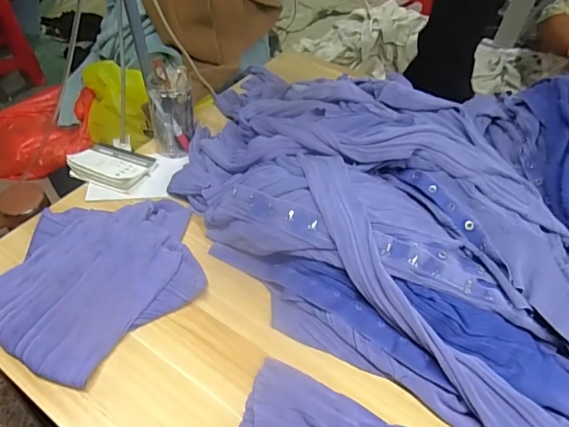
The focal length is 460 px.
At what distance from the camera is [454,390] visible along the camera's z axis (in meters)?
0.56

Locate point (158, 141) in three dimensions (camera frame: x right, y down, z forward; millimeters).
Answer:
(-254, -144, 901)

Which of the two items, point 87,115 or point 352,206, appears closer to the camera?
point 352,206

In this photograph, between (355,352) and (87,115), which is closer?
(355,352)

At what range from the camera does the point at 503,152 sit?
2.992 ft

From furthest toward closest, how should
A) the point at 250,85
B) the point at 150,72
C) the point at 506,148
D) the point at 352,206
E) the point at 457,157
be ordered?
the point at 250,85 → the point at 506,148 → the point at 150,72 → the point at 457,157 → the point at 352,206

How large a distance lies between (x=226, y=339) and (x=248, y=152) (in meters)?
0.31

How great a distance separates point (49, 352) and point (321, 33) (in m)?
2.43

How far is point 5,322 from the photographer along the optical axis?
58.3cm

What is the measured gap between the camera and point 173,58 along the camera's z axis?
1.12 meters

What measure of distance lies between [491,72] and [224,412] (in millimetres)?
2379

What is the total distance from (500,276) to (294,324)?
28.2 centimetres

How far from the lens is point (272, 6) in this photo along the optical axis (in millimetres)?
1186

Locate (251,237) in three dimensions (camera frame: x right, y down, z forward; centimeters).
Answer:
(-5.0, 3.6, 68.9)

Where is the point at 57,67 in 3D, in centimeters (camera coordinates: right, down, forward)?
(-122.5, -78.7, 238.1)

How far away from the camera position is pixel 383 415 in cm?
58.9

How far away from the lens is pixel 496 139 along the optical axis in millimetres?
928

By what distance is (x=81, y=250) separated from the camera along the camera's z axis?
67.3cm

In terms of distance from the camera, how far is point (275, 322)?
64.5 centimetres

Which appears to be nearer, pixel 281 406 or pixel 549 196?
pixel 281 406

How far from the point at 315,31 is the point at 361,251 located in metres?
2.37

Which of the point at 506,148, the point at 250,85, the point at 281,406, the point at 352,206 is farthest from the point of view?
the point at 250,85

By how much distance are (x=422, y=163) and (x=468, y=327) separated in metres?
0.26
